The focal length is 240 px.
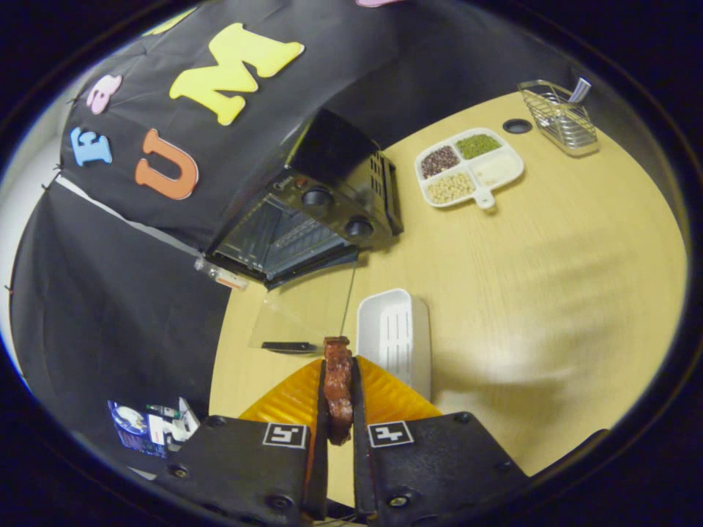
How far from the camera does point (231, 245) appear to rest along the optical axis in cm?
45.7

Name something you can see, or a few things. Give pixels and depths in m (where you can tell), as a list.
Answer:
- white rectangular tray (393, 337): 0.254 m
- white divided plate (469, 167): 0.280 m
- wooden table (560, 293)
- wire basket (559, 117)
- black toaster oven (312, 211): 0.270 m

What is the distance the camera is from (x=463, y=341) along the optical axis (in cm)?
20.4

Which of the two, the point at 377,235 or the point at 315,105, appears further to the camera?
the point at 315,105

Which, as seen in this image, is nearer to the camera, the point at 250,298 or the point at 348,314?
the point at 348,314

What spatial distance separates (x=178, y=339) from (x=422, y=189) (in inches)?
43.72

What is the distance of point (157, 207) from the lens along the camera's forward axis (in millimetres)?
717

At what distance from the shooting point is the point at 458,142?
313 mm

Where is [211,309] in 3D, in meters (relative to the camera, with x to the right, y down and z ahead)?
(-0.651, 0.248, 0.939)

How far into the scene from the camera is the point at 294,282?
50.0 centimetres

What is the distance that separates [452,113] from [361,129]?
10.05 inches

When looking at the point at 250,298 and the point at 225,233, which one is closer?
the point at 225,233

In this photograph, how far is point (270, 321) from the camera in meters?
0.486

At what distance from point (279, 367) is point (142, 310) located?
0.836m

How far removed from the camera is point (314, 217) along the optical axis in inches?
11.24

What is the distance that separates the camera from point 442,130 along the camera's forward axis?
1.243 ft

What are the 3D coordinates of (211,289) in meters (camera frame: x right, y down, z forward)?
(-0.663, 0.140, 0.971)

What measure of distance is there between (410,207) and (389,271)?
126 millimetres
